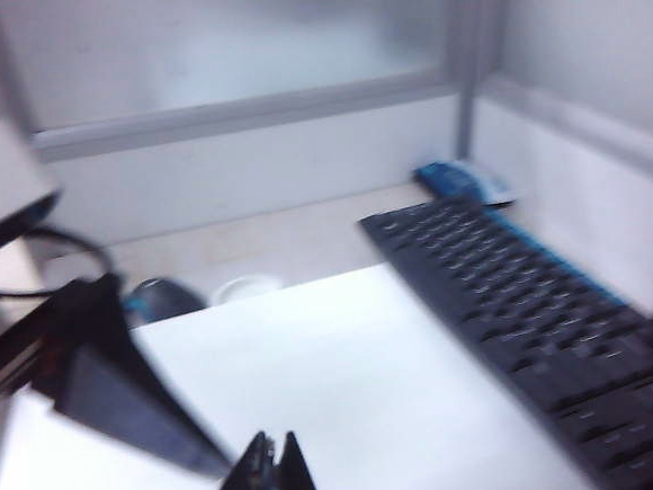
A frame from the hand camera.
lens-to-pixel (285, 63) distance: 61.1 centimeters
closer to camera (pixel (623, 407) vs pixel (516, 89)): pixel (623, 407)
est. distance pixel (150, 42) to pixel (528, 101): 43.4 centimeters
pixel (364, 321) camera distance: 43.9 centimeters
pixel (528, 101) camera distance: 60.5 centimeters
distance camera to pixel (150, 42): 55.6 centimeters
